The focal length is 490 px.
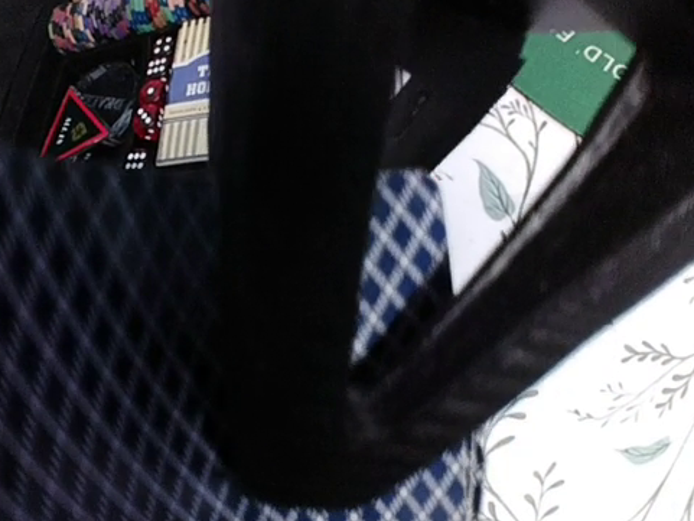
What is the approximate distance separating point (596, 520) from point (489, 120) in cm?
19.2

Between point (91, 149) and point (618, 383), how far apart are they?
0.991ft

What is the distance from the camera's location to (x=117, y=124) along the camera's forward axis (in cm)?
25.9

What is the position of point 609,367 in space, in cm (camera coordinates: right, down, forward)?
(11.4, 4.7, 18.9)

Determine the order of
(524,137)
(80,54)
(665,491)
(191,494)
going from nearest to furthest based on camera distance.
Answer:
(191,494)
(665,491)
(524,137)
(80,54)

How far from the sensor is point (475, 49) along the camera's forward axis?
0.235 feet

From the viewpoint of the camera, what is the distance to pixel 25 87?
26.0cm

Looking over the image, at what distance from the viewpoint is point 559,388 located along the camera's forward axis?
192 millimetres

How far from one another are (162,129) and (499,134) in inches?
6.72

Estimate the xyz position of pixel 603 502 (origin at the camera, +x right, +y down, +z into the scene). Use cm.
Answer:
(11.1, 10.4, 17.5)

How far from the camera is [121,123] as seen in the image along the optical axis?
0.259 meters

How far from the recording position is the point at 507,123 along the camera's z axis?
226 mm

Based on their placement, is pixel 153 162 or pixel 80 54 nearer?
pixel 153 162

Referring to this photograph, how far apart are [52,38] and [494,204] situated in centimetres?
29.5

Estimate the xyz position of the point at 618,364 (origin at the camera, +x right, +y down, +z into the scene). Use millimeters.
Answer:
(118, 45, 189)

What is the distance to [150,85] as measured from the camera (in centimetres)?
25.3

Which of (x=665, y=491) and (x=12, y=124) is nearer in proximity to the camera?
(x=665, y=491)

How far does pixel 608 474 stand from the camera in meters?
0.178

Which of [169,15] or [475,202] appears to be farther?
[169,15]

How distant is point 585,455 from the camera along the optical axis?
7.19 inches

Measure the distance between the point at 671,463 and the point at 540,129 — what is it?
168 millimetres

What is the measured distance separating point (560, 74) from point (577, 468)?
0.188 meters

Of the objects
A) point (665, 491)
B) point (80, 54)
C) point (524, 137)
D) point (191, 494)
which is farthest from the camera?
point (80, 54)
